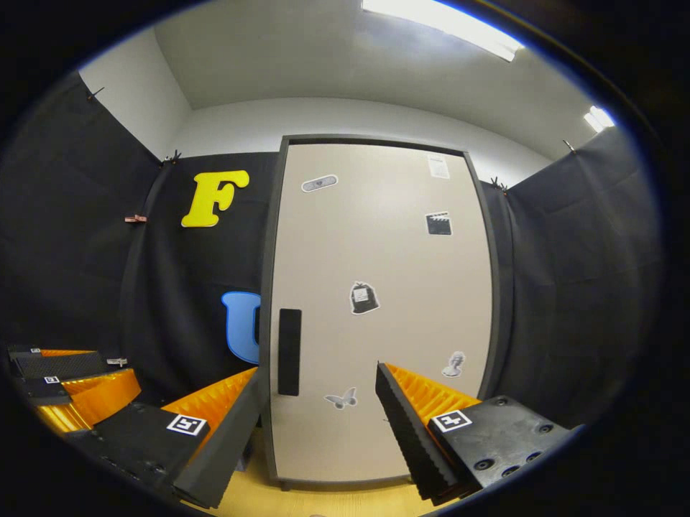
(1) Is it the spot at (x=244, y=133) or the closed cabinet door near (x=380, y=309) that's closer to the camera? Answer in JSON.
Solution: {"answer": "closed cabinet door near (x=380, y=309)"}
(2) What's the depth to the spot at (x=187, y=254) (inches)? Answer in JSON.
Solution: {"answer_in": 31.9}
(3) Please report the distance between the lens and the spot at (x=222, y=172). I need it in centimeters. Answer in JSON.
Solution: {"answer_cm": 92.9}
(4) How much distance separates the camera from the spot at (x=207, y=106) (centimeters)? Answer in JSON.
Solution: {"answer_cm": 125.6}
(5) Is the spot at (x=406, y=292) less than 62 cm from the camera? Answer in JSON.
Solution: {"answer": true}
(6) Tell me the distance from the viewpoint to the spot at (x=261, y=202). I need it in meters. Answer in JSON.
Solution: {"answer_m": 0.909}
